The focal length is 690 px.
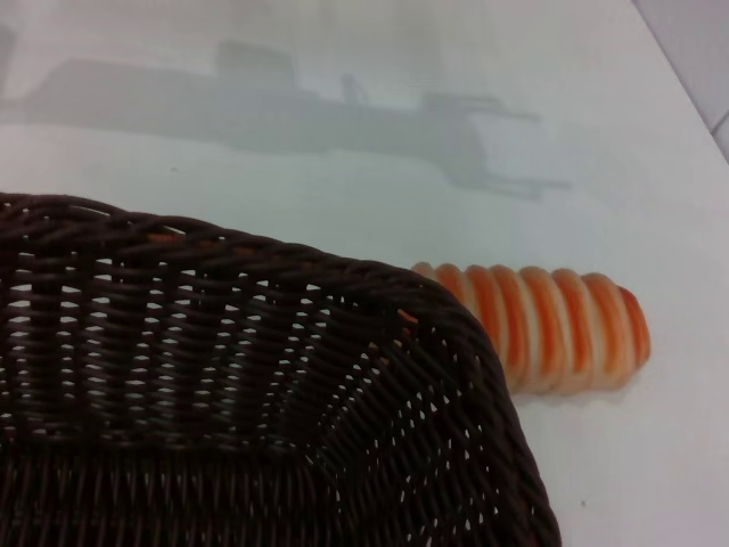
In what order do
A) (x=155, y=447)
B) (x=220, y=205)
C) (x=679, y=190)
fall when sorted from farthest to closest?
(x=679, y=190) → (x=220, y=205) → (x=155, y=447)

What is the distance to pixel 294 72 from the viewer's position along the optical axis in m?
0.483

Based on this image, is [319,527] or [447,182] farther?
[447,182]

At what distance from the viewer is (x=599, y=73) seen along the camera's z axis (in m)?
0.596

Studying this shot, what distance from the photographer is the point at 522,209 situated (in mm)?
459

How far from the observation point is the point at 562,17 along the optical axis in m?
0.642

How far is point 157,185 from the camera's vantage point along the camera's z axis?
389 mm

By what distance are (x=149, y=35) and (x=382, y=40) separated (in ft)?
0.569

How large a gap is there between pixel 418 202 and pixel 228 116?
0.132 meters

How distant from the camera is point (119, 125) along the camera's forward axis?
0.408 m

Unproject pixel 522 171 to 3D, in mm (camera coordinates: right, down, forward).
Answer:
(105, -72, 483)

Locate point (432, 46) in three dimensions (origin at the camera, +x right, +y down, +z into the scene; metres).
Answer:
(0.048, -0.182, 0.552)

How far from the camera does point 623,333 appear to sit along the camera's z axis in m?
0.353

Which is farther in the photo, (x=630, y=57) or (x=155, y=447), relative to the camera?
(x=630, y=57)

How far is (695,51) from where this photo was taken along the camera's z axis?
23.96 inches

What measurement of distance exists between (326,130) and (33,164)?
0.176 m

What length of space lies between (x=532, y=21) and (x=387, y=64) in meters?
0.180

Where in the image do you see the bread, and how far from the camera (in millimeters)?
[547,328], 337 millimeters
